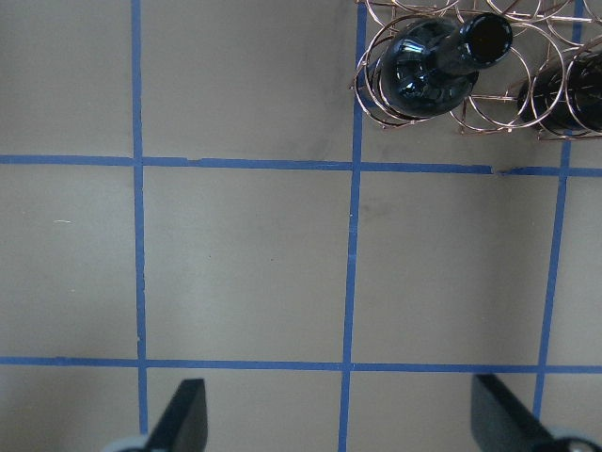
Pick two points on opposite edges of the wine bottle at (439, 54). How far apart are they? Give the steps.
Physical size ≈ 6.3 cm
Edge pixels: (408, 26), (473, 85)
Apparent size = √((473 - 408)² + (85 - 26)²) = 88 px
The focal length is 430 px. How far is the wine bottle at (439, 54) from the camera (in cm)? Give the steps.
Depth = focal length · physical size / apparent size = 430 · 6.3 / 88 = 30.8 cm
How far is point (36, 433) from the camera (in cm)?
53.0
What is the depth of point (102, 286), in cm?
50.4
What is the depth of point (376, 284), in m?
0.51
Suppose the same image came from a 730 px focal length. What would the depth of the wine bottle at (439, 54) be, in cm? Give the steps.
Depth = focal length · physical size / apparent size = 730 · 6.3 / 88 = 52.3 cm
